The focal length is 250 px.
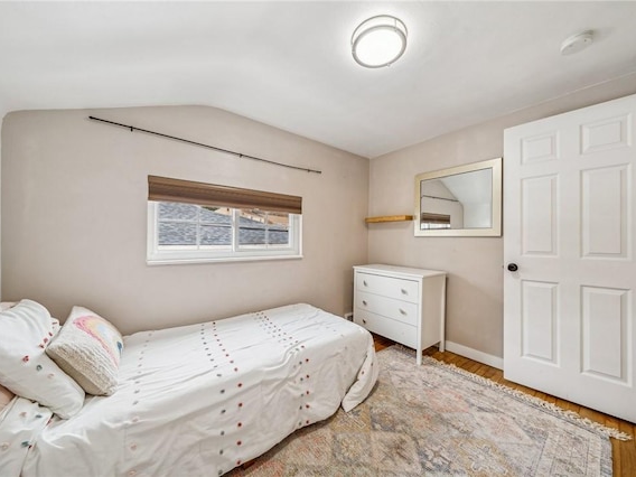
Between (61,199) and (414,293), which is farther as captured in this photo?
(414,293)

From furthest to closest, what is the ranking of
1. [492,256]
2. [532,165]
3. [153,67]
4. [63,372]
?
[492,256], [532,165], [153,67], [63,372]

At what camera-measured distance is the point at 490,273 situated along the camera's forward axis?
7.10 feet

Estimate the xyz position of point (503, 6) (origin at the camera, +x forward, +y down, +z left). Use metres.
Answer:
(1.12, -1.09, -0.88)

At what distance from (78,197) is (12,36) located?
93cm

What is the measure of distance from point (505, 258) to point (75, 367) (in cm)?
274

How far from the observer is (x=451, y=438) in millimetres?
1394

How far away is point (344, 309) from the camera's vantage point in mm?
3088

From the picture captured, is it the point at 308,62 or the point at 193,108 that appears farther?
the point at 193,108

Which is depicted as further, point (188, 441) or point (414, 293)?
point (414, 293)

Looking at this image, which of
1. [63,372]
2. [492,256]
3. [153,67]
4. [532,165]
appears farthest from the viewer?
[492,256]

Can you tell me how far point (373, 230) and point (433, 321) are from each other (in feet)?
4.47

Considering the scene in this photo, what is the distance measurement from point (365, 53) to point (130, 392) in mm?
2088

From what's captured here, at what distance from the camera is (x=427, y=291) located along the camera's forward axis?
2256 millimetres

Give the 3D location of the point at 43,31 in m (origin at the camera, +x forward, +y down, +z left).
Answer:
(1.05, -0.80, 1.06)

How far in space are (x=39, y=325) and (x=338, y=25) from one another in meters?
2.06

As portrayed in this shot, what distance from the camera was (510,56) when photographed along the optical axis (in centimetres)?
143

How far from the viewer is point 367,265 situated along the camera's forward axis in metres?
3.03

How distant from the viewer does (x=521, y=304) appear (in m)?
1.86

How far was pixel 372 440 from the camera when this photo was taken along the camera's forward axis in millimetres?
1412

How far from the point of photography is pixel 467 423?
59.0 inches

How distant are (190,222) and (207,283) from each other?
0.54m

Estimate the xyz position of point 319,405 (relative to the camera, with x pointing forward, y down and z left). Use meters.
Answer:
(1.57, 1.05, -0.02)
